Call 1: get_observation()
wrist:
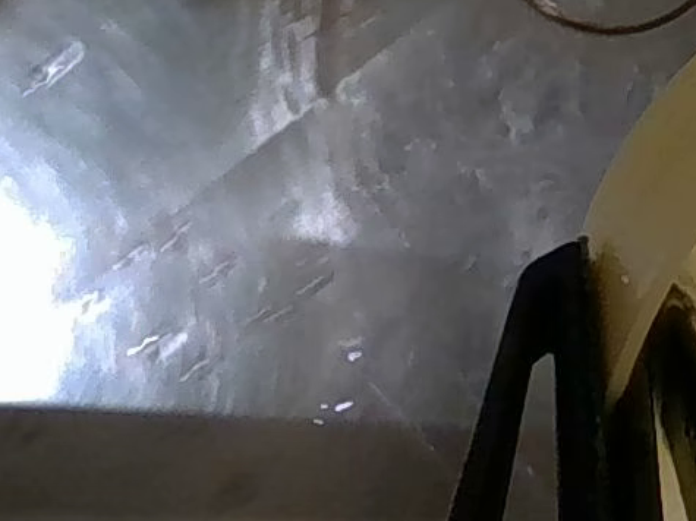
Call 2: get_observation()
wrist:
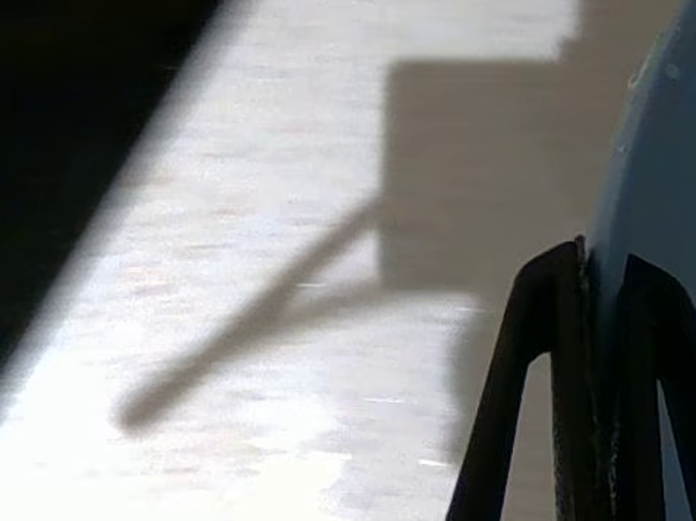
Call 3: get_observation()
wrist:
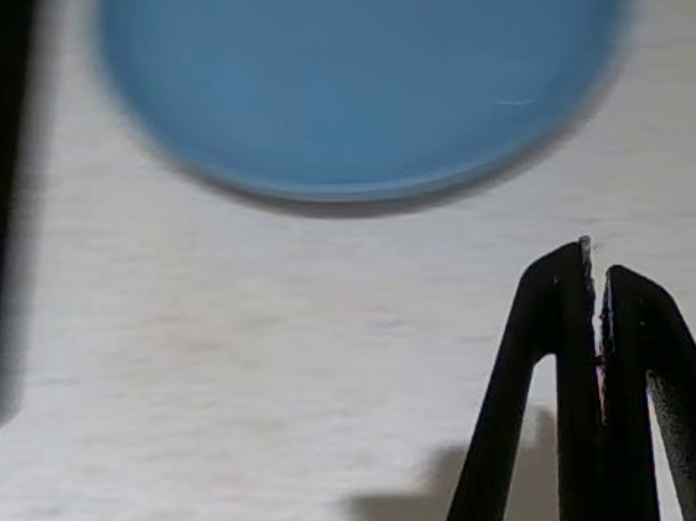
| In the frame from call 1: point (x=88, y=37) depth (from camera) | 323 mm |
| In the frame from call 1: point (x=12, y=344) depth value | 329 mm |
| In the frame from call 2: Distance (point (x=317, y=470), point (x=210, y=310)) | 52 mm |
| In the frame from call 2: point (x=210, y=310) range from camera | 263 mm |
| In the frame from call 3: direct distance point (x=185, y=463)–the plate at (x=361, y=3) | 201 mm |
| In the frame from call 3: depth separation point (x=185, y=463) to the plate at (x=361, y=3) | 101 mm |
